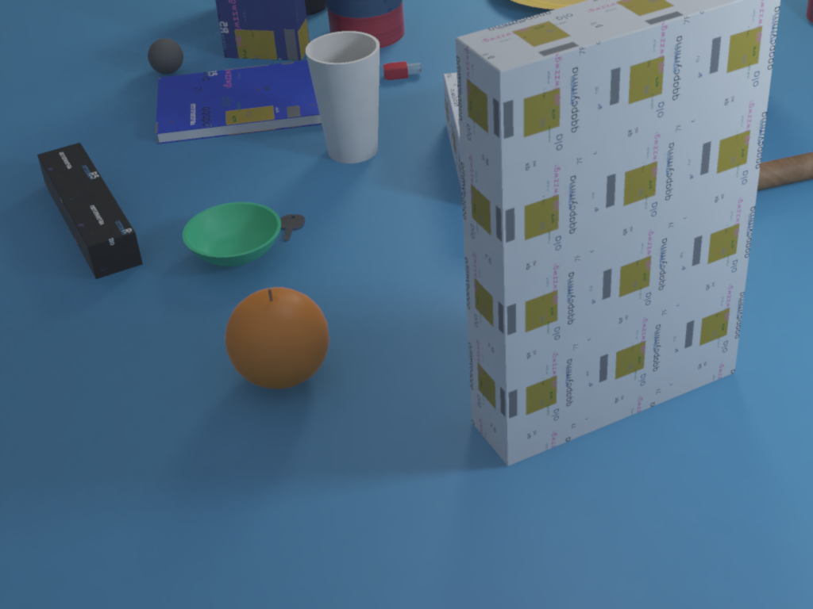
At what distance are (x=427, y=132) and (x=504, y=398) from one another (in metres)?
0.491

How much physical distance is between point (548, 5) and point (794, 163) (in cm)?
44.4

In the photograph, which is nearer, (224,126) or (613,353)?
(613,353)

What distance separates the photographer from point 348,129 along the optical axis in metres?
1.227

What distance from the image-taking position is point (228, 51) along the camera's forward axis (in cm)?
145.5

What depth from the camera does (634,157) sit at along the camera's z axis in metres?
0.799

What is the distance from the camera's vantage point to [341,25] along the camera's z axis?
1.445m

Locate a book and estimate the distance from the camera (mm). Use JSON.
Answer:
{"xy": [235, 102], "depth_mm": 1345}

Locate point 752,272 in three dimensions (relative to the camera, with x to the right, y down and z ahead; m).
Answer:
(0.293, -0.027, 1.069)

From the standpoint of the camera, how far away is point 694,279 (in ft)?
2.914

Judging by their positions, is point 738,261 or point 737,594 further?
point 738,261

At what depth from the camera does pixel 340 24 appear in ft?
4.740

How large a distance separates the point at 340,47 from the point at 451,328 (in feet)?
1.164

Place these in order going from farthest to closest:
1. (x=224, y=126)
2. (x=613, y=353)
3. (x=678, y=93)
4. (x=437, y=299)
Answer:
(x=224, y=126) > (x=437, y=299) > (x=613, y=353) > (x=678, y=93)

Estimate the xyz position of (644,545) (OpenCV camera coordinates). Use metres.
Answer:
(0.158, 0.160, 0.838)

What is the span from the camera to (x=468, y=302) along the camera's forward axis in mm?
871

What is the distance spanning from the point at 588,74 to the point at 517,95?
0.049 m

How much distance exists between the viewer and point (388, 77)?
4.552 ft

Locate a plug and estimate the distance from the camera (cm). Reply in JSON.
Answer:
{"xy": [400, 70], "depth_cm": 138.3}
